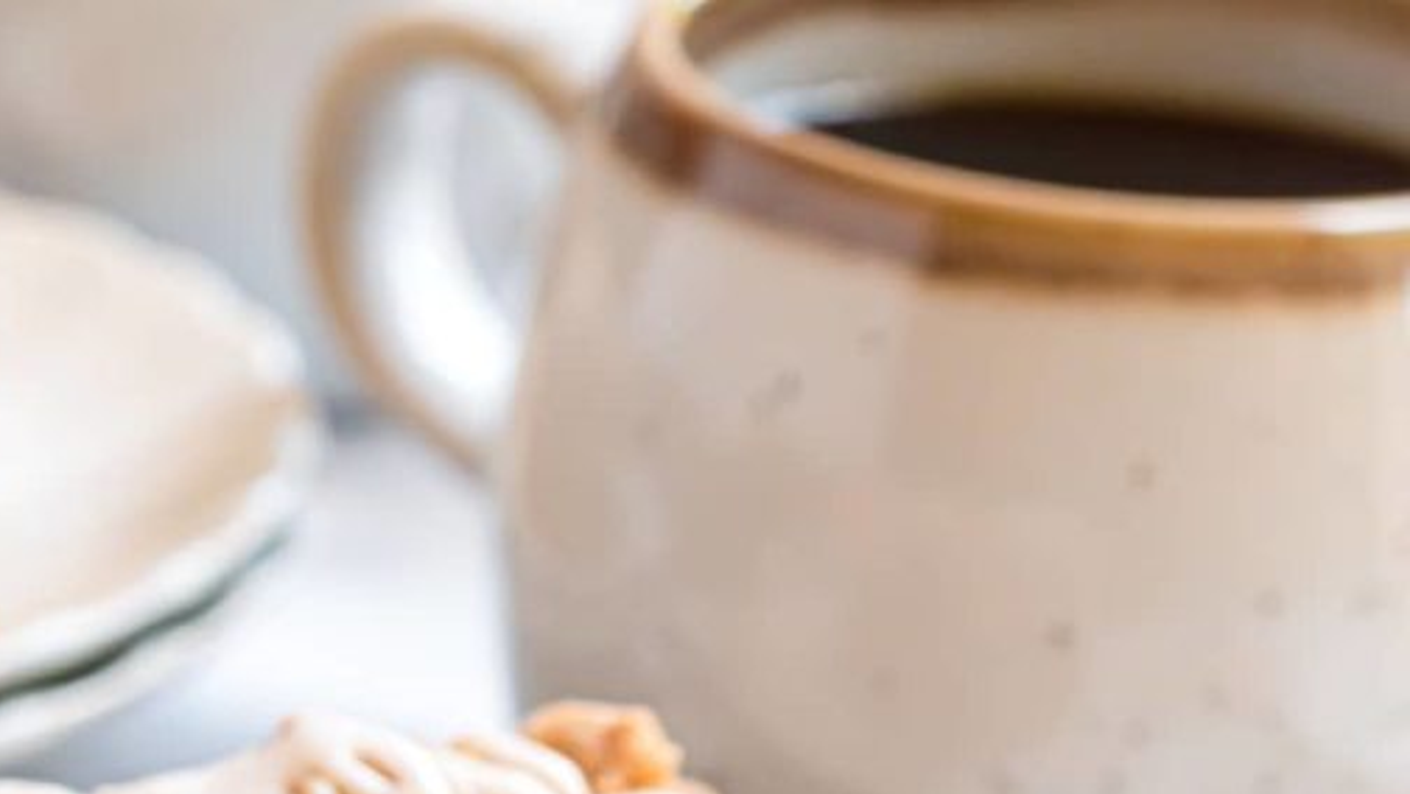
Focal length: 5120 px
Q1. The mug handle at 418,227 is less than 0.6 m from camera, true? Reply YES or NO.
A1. YES.

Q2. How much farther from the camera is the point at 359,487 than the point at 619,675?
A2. Relative to the camera, the point at 359,487 is deeper than the point at 619,675 by 0.147 m.

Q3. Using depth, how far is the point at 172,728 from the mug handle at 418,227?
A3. The real-world distance between the point at 172,728 and the mug handle at 418,227 is approximately 0.056 m.

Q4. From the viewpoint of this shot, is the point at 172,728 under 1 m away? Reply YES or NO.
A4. YES.

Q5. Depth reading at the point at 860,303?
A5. The z-distance from the camera to the point at 860,303 is 0.391 m.

